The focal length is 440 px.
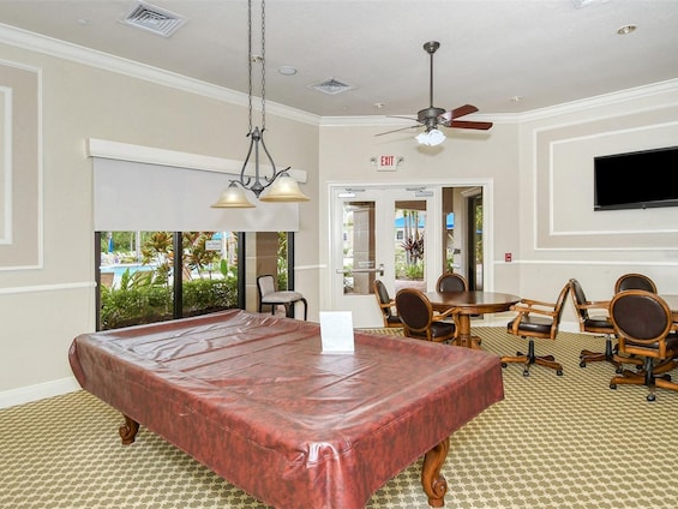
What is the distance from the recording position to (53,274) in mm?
3818

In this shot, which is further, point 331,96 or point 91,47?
point 331,96

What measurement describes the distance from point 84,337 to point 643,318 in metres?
4.16

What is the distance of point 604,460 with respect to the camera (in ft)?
8.98

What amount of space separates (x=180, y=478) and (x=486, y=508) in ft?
5.50

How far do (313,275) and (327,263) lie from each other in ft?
0.88

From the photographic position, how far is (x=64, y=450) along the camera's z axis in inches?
110

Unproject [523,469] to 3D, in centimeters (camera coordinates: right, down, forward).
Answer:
(109, 127, 262)

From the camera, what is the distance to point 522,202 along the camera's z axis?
6484mm

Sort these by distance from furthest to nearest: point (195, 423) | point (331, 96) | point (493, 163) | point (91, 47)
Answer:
1. point (493, 163)
2. point (331, 96)
3. point (91, 47)
4. point (195, 423)

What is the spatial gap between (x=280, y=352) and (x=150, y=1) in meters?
2.82

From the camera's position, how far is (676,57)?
4.53m

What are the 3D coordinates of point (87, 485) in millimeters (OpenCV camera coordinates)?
(-1416, 1297, 2405)

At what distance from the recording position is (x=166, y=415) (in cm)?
173

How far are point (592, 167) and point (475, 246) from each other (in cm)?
264

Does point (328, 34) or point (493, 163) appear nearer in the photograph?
point (328, 34)

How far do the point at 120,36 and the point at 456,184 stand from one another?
456cm

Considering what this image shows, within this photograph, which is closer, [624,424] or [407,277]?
[624,424]

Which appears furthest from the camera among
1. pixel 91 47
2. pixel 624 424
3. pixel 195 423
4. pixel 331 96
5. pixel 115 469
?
pixel 331 96

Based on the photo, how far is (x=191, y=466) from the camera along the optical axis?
262 centimetres

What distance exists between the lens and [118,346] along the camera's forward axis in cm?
237

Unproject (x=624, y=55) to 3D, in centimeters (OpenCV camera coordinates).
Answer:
(283, -197, 445)

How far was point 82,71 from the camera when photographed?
3975mm
